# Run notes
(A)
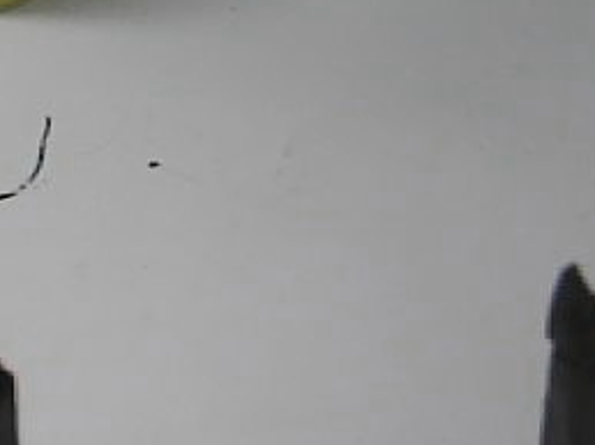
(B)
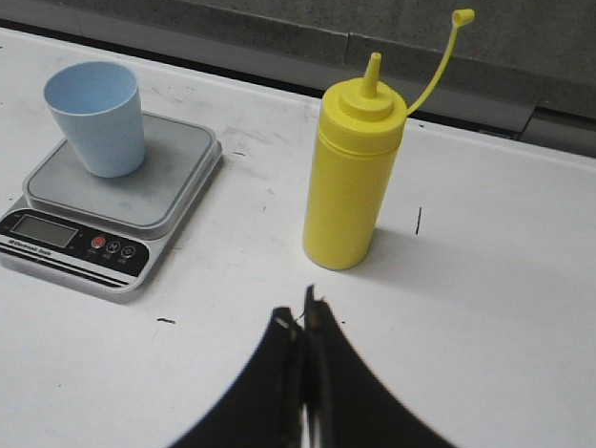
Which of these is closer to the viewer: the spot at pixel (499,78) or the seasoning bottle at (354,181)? the seasoning bottle at (354,181)
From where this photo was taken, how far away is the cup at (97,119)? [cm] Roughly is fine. 37 centimeters
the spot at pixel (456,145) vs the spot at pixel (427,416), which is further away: the spot at pixel (456,145)
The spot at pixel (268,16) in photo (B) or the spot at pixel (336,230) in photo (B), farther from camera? the spot at pixel (268,16) in photo (B)
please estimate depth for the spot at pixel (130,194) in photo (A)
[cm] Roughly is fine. 34 centimeters
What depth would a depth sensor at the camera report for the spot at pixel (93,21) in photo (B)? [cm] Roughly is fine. 62 centimeters
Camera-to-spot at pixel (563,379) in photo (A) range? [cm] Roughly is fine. 11 centimeters
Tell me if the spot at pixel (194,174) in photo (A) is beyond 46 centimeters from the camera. no
